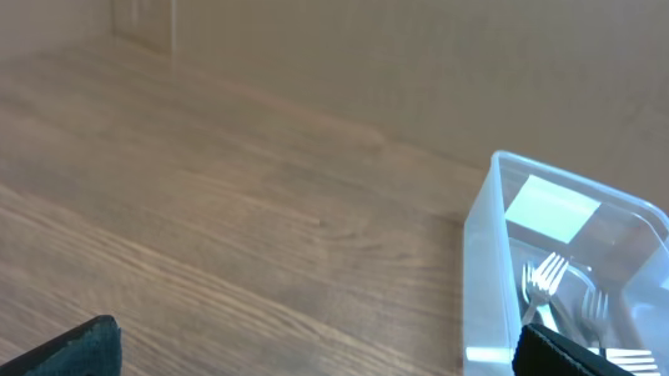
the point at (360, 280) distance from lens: 38.4 cm
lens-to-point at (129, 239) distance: 35.0 cm
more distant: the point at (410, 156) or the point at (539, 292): The point at (410, 156)
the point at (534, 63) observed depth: 53.7 cm
